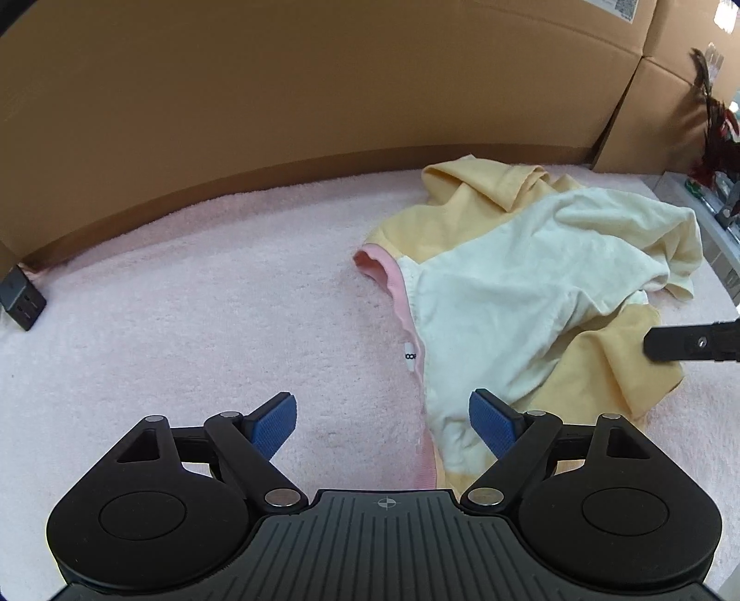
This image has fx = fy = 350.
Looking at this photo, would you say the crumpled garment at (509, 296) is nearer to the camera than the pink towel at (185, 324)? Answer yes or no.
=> yes
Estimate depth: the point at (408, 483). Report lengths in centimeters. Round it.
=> 17 cm
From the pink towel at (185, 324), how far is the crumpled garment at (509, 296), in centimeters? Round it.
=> 21 cm
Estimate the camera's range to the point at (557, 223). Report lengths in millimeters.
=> 211 mm
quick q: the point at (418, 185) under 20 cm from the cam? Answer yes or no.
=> no
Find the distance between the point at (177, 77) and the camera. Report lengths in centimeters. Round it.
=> 16 cm
